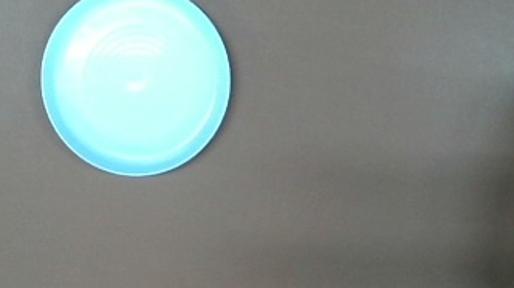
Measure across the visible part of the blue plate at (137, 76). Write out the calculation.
Real span ~ 18.4 cm
Opposite edges: (42, 79), (229, 79)
Apparent span = 229 - 42 = 187 px
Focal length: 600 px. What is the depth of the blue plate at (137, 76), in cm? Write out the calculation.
Depth = focal length * real span / apparent span = 600 * 18.4 / 187 = 59.0 cm
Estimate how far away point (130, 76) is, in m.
0.593
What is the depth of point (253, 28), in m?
0.589
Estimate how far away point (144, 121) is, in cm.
60.0
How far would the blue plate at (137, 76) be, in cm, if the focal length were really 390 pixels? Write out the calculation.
Depth = focal length * real span / apparent span = 390 * 18.4 / 187 = 38.4 cm
